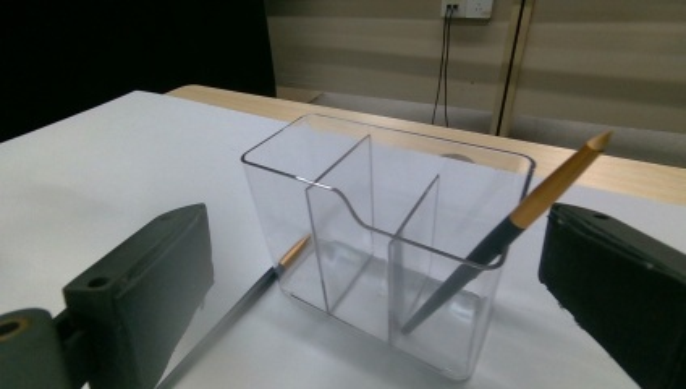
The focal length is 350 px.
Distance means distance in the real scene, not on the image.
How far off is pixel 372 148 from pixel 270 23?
1730 millimetres

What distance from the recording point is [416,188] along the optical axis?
0.198 m

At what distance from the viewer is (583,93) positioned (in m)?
1.220

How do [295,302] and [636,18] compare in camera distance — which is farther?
[636,18]

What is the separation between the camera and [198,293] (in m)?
0.077

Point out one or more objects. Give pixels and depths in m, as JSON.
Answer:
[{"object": "holder", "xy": [380, 243], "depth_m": 0.149}, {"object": "loose pencil", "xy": [243, 308], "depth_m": 0.223}, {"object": "tilted pencil", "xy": [507, 232], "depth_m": 0.128}]

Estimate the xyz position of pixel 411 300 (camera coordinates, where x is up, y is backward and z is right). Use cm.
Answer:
(-4.8, -15.9, 3.1)

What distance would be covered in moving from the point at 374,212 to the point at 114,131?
0.416 metres

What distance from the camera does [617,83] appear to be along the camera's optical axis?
115.7 centimetres

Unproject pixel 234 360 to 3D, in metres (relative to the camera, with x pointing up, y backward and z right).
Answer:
(-0.093, -0.195, -0.060)

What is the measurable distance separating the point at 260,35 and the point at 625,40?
121.7cm

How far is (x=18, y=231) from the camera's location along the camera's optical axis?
1.009 feet

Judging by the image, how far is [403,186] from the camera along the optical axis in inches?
8.01

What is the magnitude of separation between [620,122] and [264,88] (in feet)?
4.285

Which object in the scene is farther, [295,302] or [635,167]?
[635,167]

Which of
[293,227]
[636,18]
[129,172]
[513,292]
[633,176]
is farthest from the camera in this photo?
[636,18]

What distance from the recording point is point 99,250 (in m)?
0.279

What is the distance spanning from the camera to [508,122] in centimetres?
139.4
